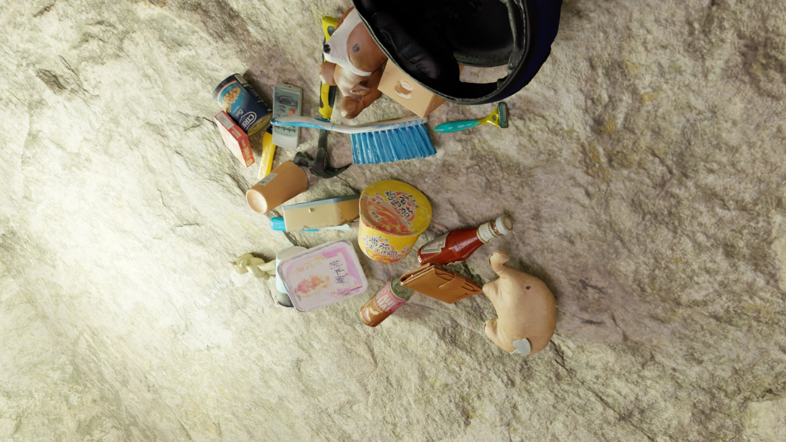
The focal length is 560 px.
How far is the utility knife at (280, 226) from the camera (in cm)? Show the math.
Opposite edges: (270, 220), (351, 229)
True size parallel to the image plane ≈ 18.4 cm
Size in the image = sqrt((351 - 270)^2 + (229 - 220)^2) = 81 px
Distance from the camera = focal length * true size / size in the image = 560 * 18.4 / 81 = 127.2 cm
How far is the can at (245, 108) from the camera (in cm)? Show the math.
Opposite edges: (221, 81), (264, 128)
True size parallel to the image plane ≈ 13.0 cm
Size in the image = sqrt((264 - 221)^2 + (128 - 81)^2) = 64 px
Distance from the camera = focal length * true size / size in the image = 560 * 13.0 / 64 = 113.8 cm
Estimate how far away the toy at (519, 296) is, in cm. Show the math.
Opposite edges: (504, 252), (504, 350)
True size parallel to the image plane ≈ 18.0 cm
Size in the image = 350 - 252 = 98 px
Distance from the camera = focal length * true size / size in the image = 560 * 18.0 / 98 = 102.9 cm
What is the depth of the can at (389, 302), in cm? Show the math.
Opposite edges: (363, 323), (403, 286)
True size parallel to the image plane ≈ 12.0 cm
Size in the image = sqrt((403 - 363)^2 + (323 - 286)^2) = 54 px
Distance from the camera = focal length * true size / size in the image = 560 * 12.0 / 54 = 124.4 cm
